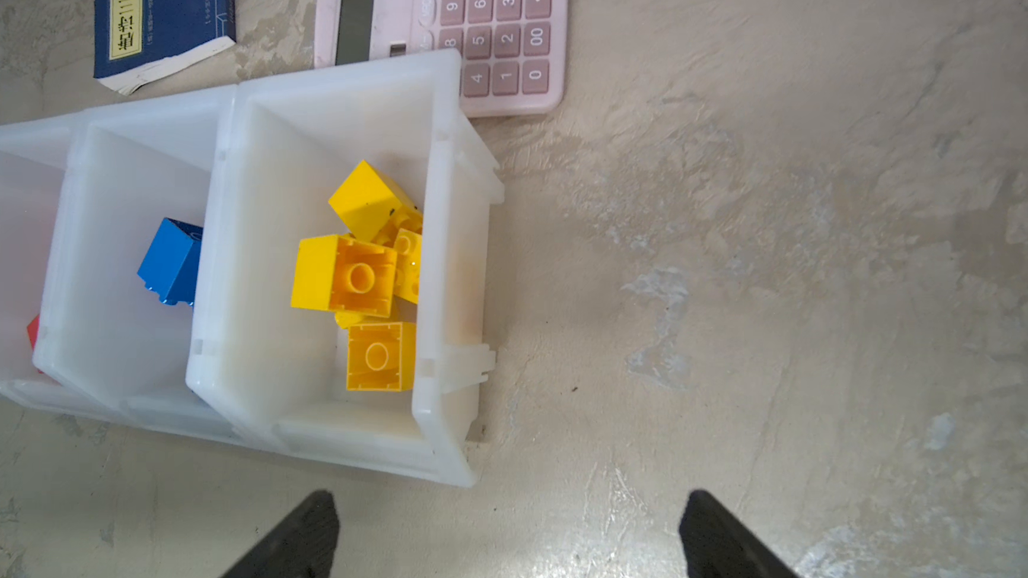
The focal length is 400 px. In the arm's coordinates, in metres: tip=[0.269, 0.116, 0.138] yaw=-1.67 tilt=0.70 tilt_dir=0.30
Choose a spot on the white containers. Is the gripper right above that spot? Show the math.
White containers: at (341, 87)
Where the gripper would land: (579, 433)
Offset right in the image ~ -0.090 m
Offset up in the image ~ 0.151 m
Image right, in the arm's axes = (cos(yaw), sin(yaw)) = (cos(-1.67), sin(-1.67)) = (-0.099, -0.995)
Image up, in the arm's axes = (-sin(yaw), cos(yaw)) = (0.995, -0.099)
Move = offset right * image right + offset up * image up = -0.090 * (-0.099, -0.995) + 0.151 * (0.995, -0.099) = (0.159, 0.075) m
Target = tip + move = (0.269, 0.116) + (0.159, 0.075) = (0.428, 0.191) m
Distance to move = sqrt(0.159**2 + 0.075**2) = 0.176 m
Lined up (within 0.02 m)? 0.176 >= 0.02, so no
